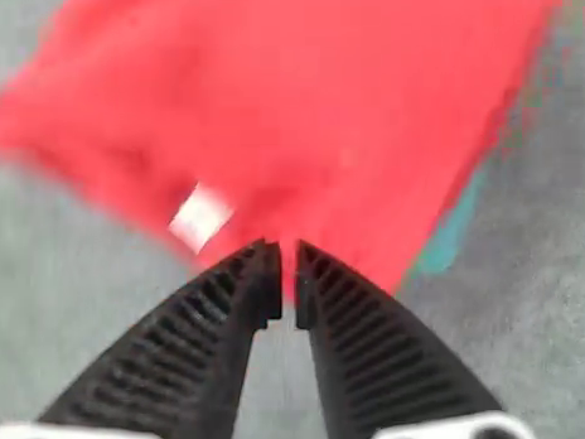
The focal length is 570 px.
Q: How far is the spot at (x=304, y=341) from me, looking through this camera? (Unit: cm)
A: 29.9 cm
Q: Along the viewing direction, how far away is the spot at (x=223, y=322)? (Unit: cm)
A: 10.6 cm
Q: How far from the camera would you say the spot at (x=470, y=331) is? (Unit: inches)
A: 12.0 in
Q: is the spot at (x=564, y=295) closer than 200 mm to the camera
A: no
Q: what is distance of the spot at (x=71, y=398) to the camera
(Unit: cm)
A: 8.9 cm
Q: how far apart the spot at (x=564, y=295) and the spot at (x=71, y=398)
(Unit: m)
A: 0.281 m
